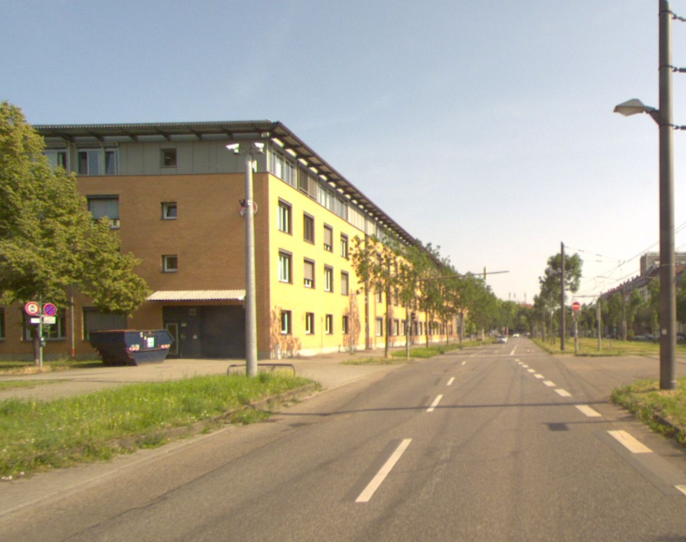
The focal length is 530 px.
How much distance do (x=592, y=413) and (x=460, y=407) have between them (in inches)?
123

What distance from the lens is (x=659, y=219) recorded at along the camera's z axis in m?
9.91

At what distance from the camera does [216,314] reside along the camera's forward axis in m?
35.5

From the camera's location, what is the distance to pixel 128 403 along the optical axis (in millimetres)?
12962

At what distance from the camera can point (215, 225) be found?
1396 inches

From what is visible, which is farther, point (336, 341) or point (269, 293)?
point (336, 341)

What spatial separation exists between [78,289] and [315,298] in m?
13.5

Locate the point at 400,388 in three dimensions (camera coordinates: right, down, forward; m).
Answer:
(1.88, 3.78, 17.02)

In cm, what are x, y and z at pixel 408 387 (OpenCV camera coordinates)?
(219, 385, 1762)

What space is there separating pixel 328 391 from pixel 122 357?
16.3m

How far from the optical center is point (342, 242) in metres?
46.0

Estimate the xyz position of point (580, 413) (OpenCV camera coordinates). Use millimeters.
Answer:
(4910, 2945, 10055)

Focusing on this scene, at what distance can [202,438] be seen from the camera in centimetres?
1012

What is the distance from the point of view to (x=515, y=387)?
50.6 ft

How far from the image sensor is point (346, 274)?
47598 mm

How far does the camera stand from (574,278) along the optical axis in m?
41.2

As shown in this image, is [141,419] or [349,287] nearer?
[141,419]

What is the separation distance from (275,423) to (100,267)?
72.0 feet

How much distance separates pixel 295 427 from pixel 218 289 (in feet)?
80.6

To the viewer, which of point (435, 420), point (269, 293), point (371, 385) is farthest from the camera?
point (269, 293)

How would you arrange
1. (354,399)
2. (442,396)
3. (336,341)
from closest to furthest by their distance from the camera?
(442,396)
(354,399)
(336,341)

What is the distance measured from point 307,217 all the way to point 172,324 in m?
11.2

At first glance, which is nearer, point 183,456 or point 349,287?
point 183,456
